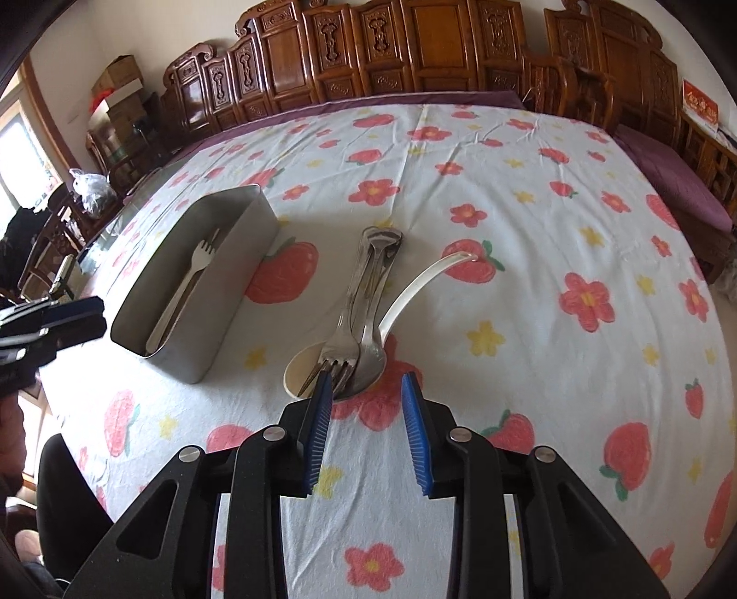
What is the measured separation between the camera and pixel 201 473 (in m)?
0.060

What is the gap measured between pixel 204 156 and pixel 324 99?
73.1 centimetres

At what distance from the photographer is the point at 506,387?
0.524 ft

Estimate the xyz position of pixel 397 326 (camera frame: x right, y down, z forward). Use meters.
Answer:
(0.022, 0.011, 0.201)

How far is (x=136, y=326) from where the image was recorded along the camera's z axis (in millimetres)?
231

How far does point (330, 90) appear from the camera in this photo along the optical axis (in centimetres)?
98.5

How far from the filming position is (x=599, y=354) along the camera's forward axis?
15.2cm

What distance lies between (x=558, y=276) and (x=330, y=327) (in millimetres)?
191

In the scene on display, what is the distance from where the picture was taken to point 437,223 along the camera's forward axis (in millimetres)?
252

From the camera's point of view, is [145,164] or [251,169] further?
[145,164]

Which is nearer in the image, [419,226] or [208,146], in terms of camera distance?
[419,226]

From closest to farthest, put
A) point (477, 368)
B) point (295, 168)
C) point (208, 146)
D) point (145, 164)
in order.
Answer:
point (477, 368), point (295, 168), point (208, 146), point (145, 164)

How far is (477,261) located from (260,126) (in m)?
1.273

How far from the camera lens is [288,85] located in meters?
0.998

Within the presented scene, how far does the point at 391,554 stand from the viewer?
0.118 metres

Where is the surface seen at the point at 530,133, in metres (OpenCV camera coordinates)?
(0.270, -0.291, 0.341)

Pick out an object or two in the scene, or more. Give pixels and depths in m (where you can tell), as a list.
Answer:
- cream fork [184, 286]: 0.263 m
- grey metal tray [231, 272]: 0.231 m
- metal fork [343, 327]: 0.192 m
- white ceramic spoon [415, 286]: 0.190 m
- metal spoon [371, 350]: 0.176 m
- bag [92, 184]

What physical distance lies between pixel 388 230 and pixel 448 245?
0.058 meters
